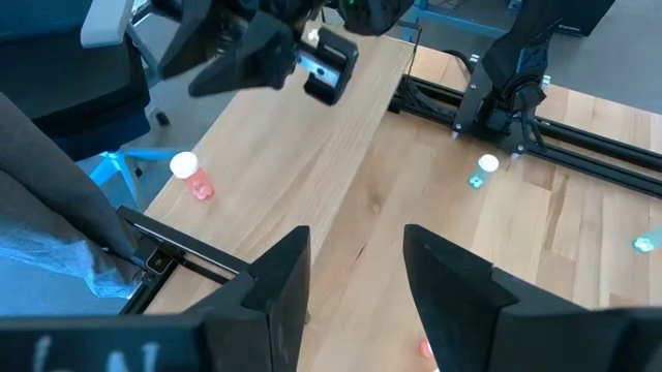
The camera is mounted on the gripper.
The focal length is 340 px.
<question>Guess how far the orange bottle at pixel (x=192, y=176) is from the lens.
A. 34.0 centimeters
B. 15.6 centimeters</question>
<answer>A</answer>
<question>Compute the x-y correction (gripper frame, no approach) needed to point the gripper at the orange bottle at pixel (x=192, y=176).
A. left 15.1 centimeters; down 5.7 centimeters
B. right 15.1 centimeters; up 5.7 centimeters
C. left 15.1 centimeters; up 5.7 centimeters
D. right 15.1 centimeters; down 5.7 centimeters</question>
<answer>A</answer>
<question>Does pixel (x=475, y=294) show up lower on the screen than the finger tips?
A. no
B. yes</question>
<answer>B</answer>
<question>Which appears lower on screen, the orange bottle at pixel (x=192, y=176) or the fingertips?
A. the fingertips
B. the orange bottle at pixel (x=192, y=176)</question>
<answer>A</answer>
